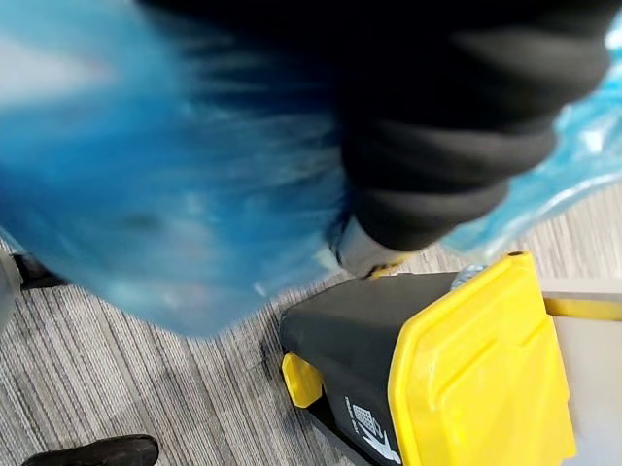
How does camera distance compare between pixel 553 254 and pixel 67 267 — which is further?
pixel 553 254

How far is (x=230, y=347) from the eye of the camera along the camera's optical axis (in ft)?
1.974

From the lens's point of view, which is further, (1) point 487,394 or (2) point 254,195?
(1) point 487,394

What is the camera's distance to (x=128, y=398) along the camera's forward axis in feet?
1.705

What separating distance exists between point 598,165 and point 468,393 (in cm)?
26.0

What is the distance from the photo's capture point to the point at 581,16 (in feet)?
0.117

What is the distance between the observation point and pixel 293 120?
0.068 m

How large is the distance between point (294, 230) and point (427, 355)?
245 mm

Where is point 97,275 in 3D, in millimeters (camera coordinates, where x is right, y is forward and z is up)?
(-69, 90, -11)

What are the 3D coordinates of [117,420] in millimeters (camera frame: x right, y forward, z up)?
(-356, 509, -318)

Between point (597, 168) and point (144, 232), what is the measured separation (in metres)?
0.160

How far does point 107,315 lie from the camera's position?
1.693 feet

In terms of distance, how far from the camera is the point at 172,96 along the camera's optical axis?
6.3 centimetres

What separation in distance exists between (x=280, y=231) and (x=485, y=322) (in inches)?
12.50

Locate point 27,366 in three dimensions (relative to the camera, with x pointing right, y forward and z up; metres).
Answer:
(-0.467, 0.458, -0.202)

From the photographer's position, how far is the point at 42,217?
0.245ft

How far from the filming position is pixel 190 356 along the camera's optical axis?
56.9cm

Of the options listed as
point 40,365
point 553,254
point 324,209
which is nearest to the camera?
point 324,209

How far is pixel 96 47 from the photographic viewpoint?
0.058 m

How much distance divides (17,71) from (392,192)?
3.39 inches

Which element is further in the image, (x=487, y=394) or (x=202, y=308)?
(x=487, y=394)

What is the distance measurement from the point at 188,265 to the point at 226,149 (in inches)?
1.76

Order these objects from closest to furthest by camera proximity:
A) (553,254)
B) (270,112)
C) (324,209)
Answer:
(270,112) → (324,209) → (553,254)
